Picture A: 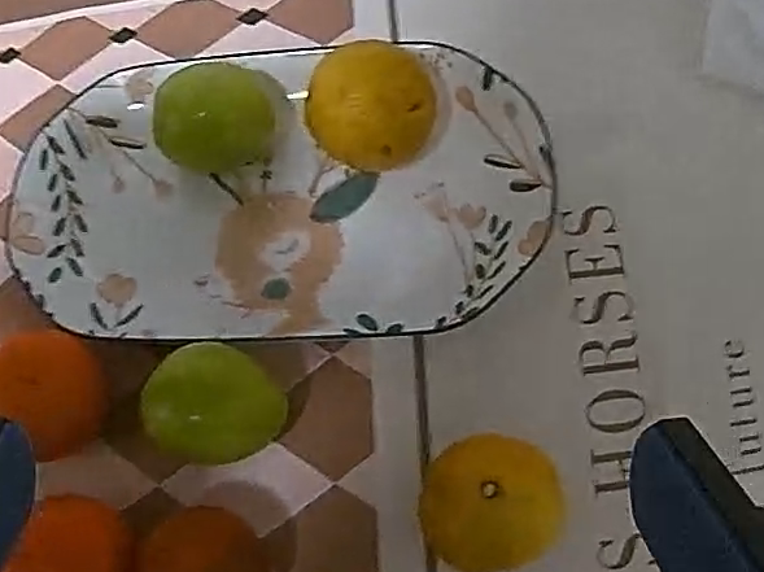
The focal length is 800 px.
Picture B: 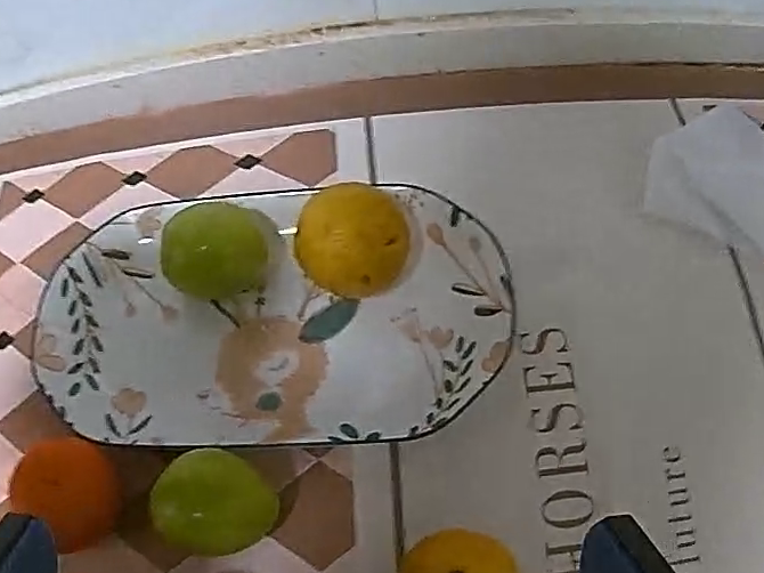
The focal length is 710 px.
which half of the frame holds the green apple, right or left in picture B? left
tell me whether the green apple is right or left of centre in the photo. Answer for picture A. left
